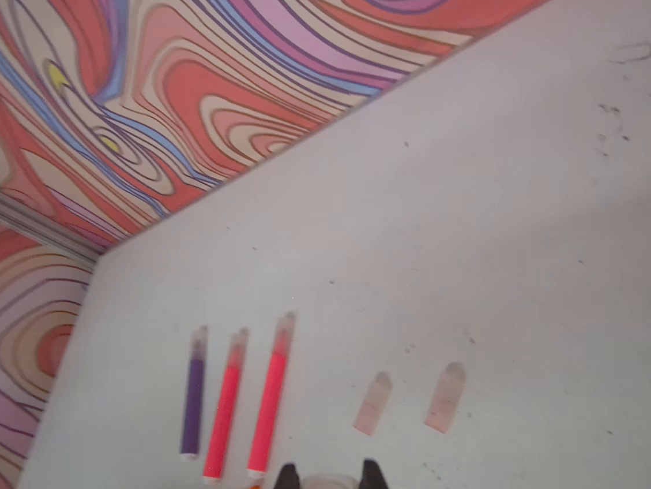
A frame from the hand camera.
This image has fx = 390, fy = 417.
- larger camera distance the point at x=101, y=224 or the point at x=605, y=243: the point at x=101, y=224
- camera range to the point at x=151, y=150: 24.0 in
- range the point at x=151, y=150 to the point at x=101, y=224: 9.2 in
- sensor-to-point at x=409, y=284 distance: 13.0 in
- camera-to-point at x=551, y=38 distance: 14.5 in
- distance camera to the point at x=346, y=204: 16.7 in
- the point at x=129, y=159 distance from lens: 24.5 in
